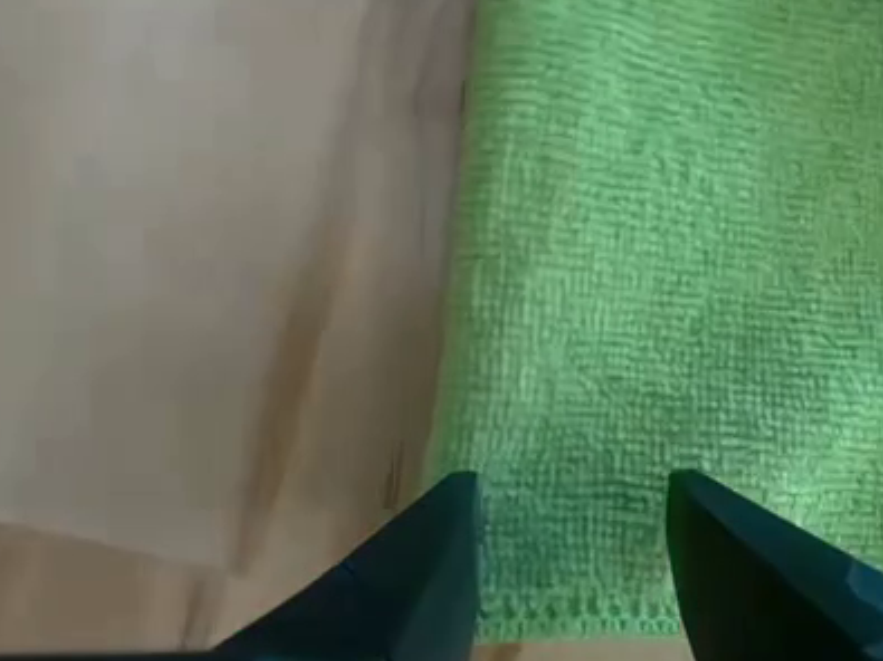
Distance from the claw tips to the lime green towel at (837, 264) is estimated at 64 millimetres.
